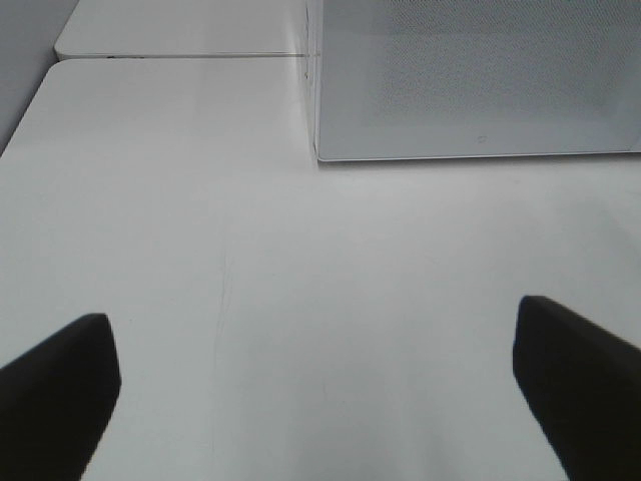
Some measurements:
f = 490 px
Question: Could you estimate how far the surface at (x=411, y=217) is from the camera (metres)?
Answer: 0.502 metres or so.

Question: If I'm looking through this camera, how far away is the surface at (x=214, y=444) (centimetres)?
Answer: It's 35.6 centimetres away.

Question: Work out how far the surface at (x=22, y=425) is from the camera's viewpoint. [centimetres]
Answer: Approximately 8.5 centimetres.

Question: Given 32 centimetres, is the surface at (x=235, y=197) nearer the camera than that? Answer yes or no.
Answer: No

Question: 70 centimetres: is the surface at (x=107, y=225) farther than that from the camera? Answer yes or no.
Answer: No

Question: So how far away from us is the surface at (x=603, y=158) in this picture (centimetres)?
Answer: I'd estimate 56.6 centimetres.

